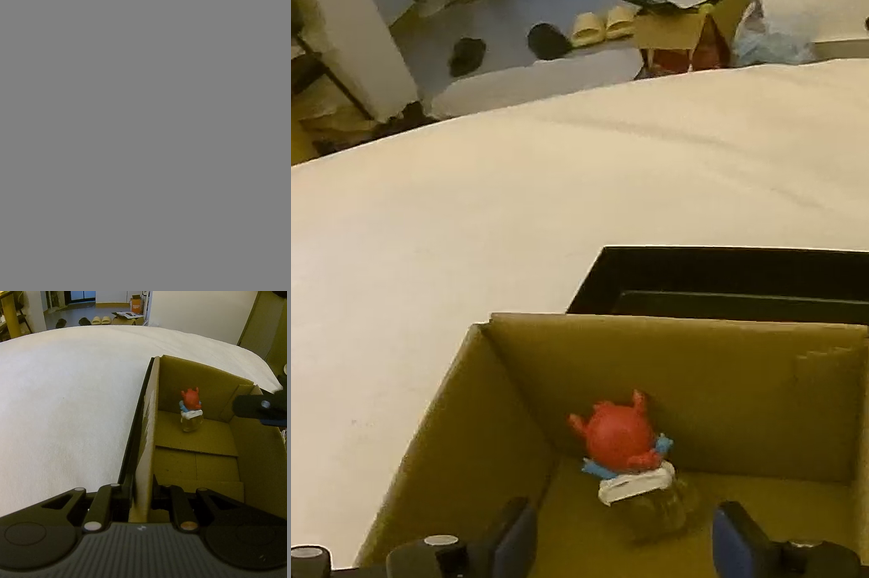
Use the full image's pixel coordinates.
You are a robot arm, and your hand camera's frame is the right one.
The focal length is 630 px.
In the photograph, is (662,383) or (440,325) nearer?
(662,383)

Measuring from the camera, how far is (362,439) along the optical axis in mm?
371

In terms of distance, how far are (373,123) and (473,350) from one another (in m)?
1.721

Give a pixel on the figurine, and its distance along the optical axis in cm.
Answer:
[631, 463], 23.4 cm

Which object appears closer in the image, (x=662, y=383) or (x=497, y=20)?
(x=662, y=383)

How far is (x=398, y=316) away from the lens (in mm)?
448

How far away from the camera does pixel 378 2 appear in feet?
8.763

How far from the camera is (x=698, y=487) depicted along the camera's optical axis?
0.257 metres

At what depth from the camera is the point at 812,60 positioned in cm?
126.6

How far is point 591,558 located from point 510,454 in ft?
0.189

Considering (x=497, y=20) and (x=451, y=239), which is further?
(x=497, y=20)

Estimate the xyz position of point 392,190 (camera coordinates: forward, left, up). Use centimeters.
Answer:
(59.3, 18.3, 9.9)

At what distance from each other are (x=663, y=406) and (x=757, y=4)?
1.379 metres

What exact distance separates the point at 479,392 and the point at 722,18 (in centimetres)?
136.9

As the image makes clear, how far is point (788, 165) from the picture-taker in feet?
1.381

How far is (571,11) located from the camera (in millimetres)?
2144

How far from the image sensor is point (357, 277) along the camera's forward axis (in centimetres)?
50.8

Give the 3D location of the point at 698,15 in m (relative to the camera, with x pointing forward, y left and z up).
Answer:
(1.350, -0.261, 0.643)
